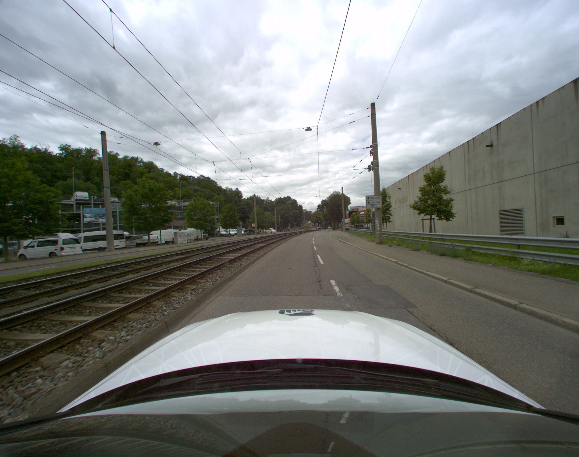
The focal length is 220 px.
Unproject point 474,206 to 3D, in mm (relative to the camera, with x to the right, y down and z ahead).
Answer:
(13425, -1525, 16090)

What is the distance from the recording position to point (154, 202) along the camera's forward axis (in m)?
26.1

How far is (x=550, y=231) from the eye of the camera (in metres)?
10.9

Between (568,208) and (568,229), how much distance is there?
3.21 feet

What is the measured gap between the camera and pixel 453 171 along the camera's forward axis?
1826 centimetres

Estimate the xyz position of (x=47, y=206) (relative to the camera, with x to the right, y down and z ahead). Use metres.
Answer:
(-17.56, -1.45, 15.48)

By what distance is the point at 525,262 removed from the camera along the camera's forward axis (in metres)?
6.83

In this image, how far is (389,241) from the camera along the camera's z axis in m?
17.7

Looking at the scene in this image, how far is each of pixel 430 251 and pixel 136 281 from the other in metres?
12.2

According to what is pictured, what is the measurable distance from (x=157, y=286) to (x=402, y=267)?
823 centimetres

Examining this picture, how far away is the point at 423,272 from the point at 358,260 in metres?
3.02

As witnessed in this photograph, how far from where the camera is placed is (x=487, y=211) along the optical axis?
14853mm

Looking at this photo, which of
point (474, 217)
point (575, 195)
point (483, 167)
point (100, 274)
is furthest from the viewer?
point (474, 217)

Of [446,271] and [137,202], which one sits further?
[137,202]

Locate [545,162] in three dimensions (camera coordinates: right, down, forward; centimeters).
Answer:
(1277, -323, 1099)

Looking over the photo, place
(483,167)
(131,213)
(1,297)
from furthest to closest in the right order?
(131,213) > (483,167) > (1,297)

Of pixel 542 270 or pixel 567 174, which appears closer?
pixel 542 270

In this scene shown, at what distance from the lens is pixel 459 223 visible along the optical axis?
17.8 meters

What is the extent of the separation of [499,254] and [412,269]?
11.4ft

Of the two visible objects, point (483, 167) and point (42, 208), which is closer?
point (483, 167)

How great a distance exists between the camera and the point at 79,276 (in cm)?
777

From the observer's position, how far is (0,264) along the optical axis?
13584 mm

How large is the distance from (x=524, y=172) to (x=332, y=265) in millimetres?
12648
